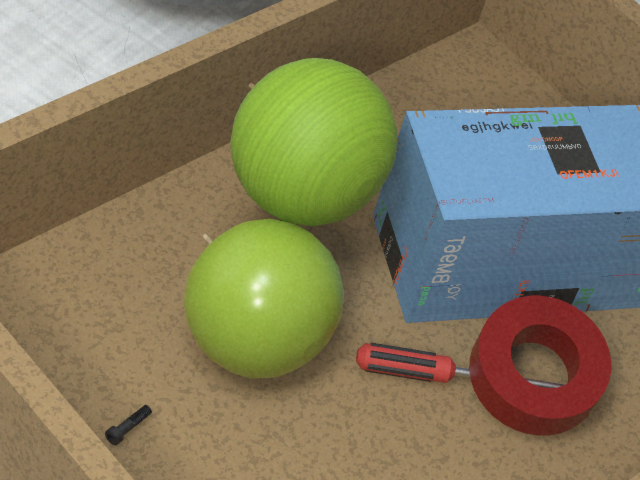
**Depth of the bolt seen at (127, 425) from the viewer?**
705 mm

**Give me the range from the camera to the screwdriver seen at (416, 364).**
749 mm

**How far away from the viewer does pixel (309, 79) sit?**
699 mm

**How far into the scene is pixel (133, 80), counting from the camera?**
747 mm

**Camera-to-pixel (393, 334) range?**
773 mm

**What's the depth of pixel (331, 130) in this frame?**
691 mm

